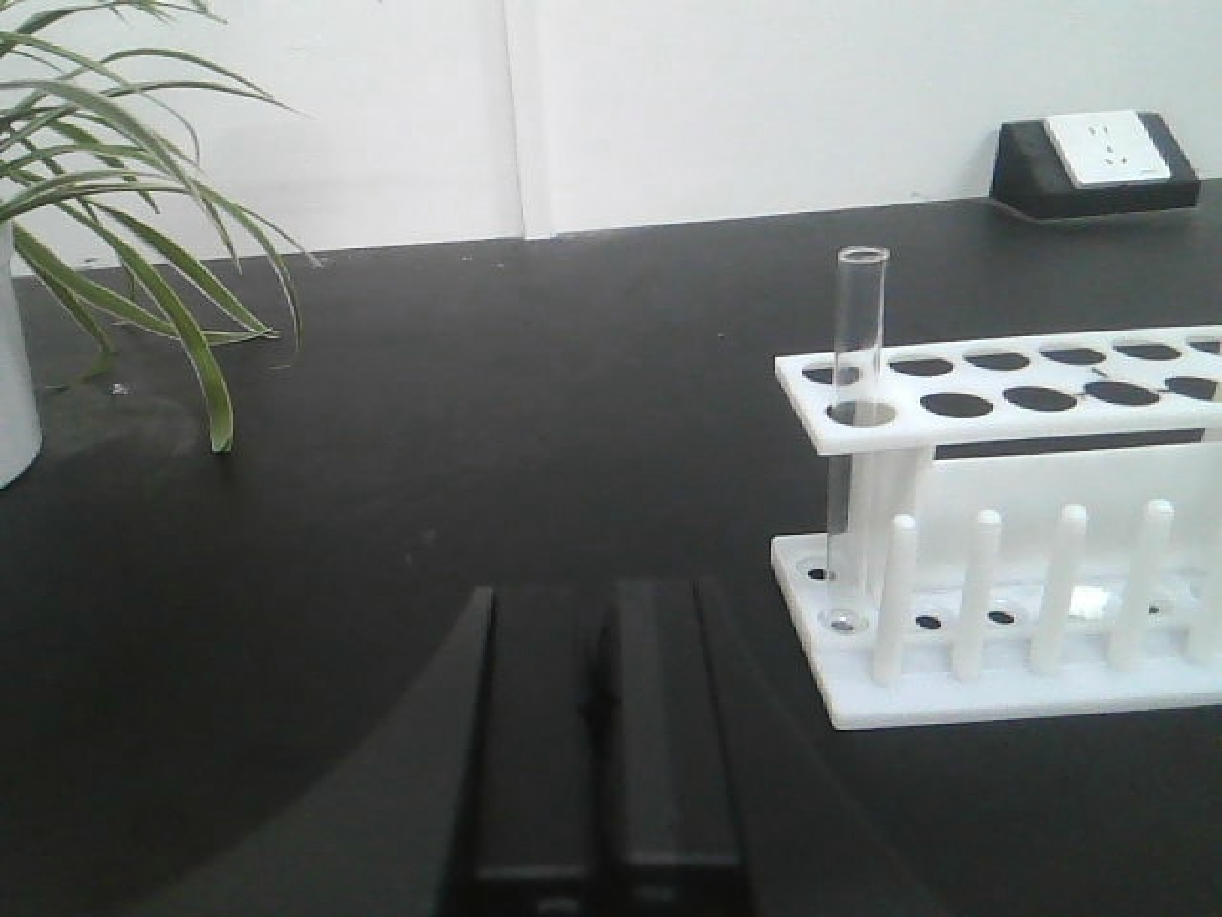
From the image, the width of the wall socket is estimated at 3.4in.
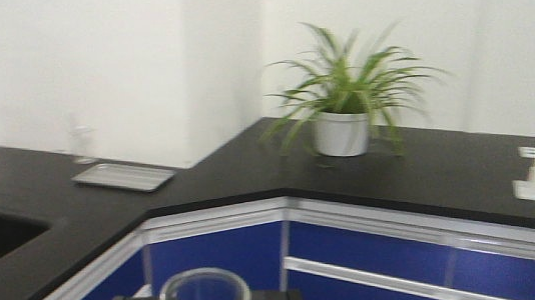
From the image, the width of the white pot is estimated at 5.9in.
